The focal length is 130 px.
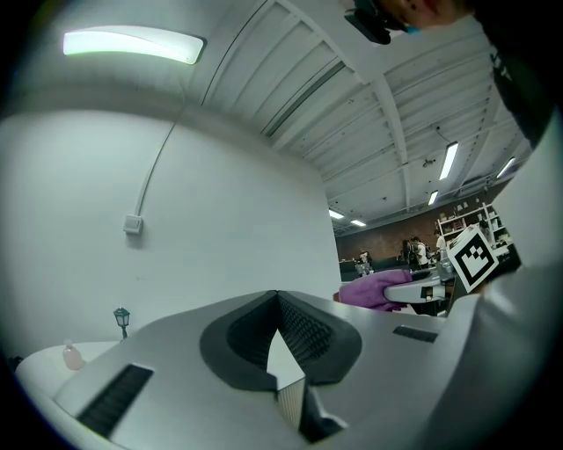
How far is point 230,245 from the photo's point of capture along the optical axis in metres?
0.798

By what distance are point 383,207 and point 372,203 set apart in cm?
79.0

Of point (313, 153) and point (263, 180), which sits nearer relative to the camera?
point (263, 180)

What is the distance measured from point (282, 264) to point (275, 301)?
0.960 m

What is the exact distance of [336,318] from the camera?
6.2 cm

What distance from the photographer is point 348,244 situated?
569.9 cm

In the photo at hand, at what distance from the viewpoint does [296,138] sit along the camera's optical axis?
1.520 meters

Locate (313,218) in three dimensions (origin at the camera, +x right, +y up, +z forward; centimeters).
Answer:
(41.1, 6.7, 150.3)

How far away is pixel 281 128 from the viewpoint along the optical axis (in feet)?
4.409

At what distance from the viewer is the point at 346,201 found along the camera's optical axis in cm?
335.7

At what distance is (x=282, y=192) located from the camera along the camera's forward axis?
4.192 feet

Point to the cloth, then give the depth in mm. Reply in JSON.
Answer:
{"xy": [374, 287], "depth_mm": 204}

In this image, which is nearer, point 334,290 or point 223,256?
point 223,256

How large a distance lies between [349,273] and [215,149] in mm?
3802

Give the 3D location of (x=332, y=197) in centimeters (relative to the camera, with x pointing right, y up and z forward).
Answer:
(133.7, 65.7, 305.5)

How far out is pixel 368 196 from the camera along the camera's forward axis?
309.6 cm

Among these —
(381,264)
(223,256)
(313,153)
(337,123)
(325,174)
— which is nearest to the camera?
(223,256)

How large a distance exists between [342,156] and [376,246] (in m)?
4.709
